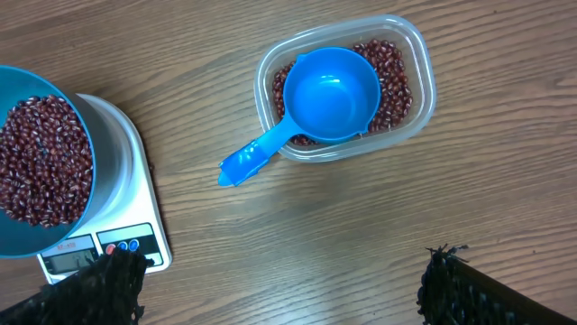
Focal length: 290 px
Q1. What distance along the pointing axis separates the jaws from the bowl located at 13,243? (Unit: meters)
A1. 0.141 m

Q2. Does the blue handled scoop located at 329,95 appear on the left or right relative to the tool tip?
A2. Right

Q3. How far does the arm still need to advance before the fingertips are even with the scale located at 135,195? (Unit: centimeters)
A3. 21.1 cm

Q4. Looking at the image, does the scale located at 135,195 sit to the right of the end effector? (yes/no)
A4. No

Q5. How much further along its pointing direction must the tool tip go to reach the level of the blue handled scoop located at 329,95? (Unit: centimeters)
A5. 23.5 cm

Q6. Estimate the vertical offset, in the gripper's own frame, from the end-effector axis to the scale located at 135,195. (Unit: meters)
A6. Down by 0.101 m

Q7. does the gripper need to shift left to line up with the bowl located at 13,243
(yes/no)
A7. Yes

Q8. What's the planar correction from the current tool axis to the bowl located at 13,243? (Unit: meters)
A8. Left by 0.255 m, then down by 0.111 m

